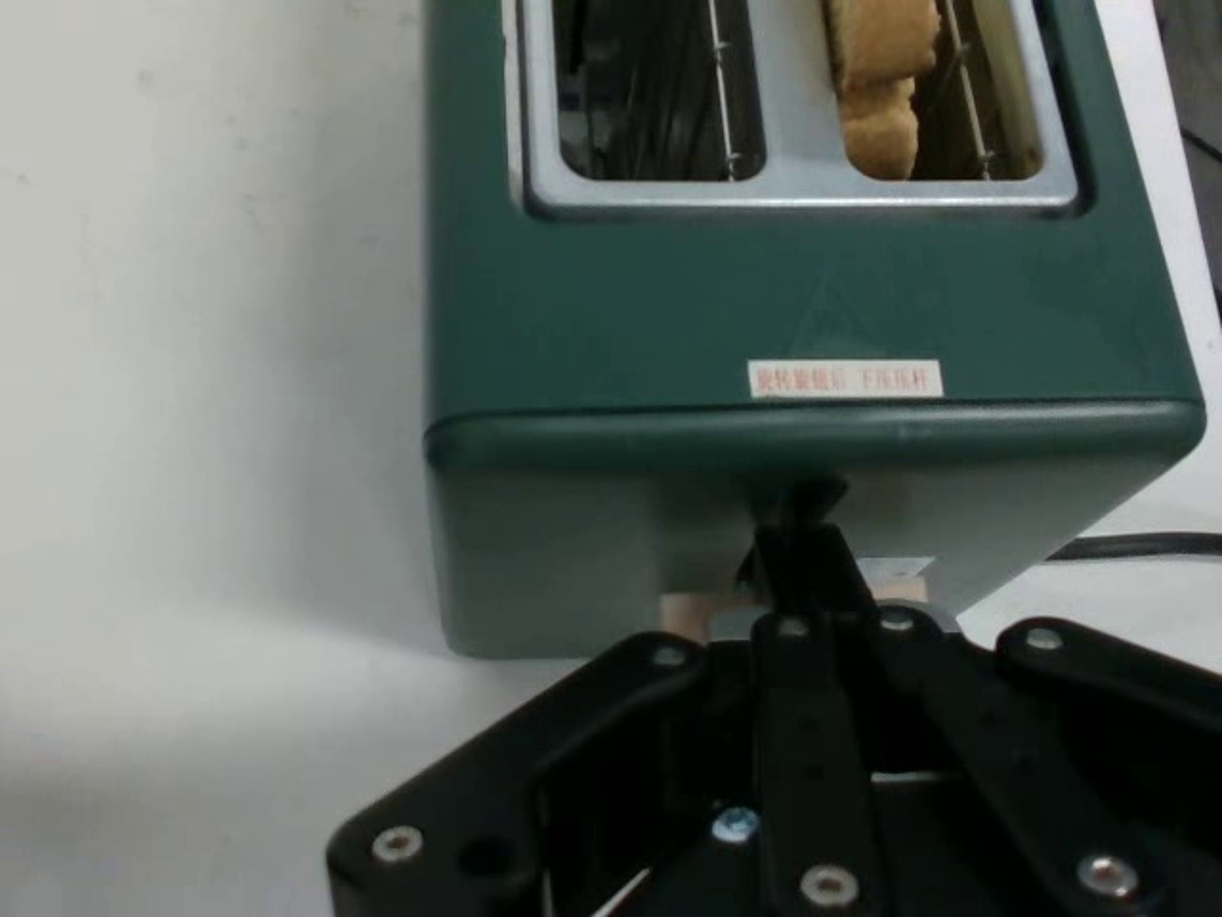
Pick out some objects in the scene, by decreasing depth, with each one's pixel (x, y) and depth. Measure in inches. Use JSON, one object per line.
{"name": "black power cord", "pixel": [1156, 543], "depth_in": 13.8}
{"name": "bread slice", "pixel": [879, 121], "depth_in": 7.7}
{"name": "bread slice", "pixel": [871, 41], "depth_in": 7.3}
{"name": "green toaster", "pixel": [669, 304], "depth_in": 7.1}

